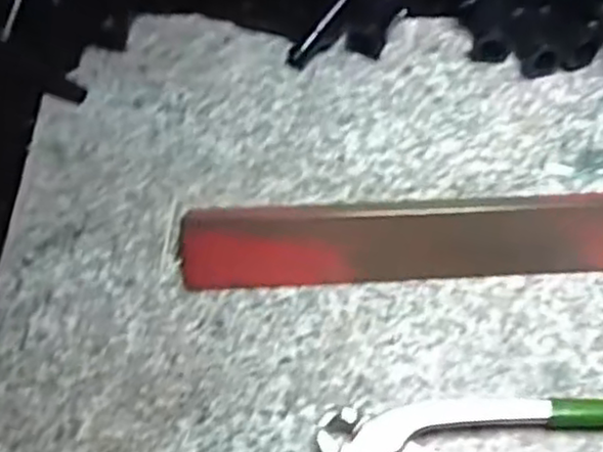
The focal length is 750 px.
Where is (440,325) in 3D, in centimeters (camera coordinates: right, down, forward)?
(6.9, 5.0, 36.6)

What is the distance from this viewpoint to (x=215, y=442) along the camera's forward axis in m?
0.338

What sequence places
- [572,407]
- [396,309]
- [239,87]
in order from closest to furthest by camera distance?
[572,407], [396,309], [239,87]

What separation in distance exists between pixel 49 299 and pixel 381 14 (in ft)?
0.869

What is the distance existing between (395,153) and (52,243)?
0.626 feet

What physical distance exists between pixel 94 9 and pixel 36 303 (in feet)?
0.632

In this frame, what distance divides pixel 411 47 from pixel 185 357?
245 millimetres

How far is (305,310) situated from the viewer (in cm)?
37.4

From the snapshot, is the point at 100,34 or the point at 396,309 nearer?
the point at 396,309

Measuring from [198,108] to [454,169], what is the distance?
6.09 inches

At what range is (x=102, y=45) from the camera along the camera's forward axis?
1.589 feet

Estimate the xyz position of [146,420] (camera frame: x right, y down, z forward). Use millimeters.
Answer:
(-70, 89, 346)

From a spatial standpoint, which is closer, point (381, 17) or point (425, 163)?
point (425, 163)

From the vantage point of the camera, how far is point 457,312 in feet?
1.213

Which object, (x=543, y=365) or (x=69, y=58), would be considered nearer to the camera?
(x=543, y=365)

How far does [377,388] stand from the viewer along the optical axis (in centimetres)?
34.9

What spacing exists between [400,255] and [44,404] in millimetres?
182

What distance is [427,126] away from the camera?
440 millimetres

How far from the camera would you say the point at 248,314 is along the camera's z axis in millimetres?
374

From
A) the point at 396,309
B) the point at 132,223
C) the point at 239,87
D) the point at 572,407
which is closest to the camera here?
the point at 572,407

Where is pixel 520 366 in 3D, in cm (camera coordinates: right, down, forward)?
(10.6, 6.8, 35.1)

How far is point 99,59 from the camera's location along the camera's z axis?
1.590 ft

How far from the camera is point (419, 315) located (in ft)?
1.211
